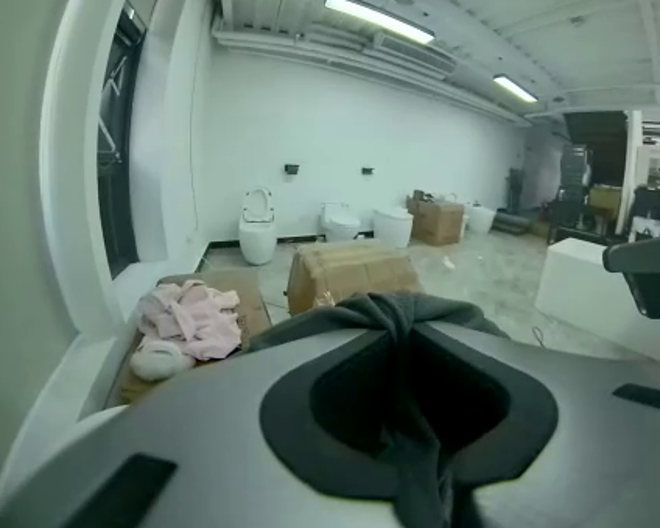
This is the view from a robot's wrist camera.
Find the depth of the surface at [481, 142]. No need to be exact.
Approx. 391 centimetres.
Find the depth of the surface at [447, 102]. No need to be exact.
Approx. 334 centimetres.
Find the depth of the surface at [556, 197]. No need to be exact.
Approx. 311 centimetres.
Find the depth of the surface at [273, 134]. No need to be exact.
Approx. 289 centimetres.
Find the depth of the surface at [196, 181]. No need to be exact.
Approx. 242 centimetres.
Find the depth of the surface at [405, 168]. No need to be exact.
Approx. 363 centimetres.
